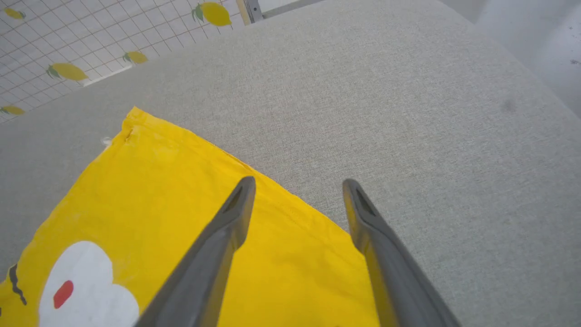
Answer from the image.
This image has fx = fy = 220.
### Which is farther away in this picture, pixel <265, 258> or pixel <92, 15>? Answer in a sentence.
Checking pixel <265, 258> against pixel <92, 15>, the farther from the camera turns out to be pixel <92, 15>.

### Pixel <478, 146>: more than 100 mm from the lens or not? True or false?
true

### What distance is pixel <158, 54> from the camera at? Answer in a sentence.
The camera sees pixel <158, 54> at a depth of 817 mm.

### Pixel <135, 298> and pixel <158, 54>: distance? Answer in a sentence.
Measured point to point, pixel <135, 298> and pixel <158, 54> are 900 mm apart.

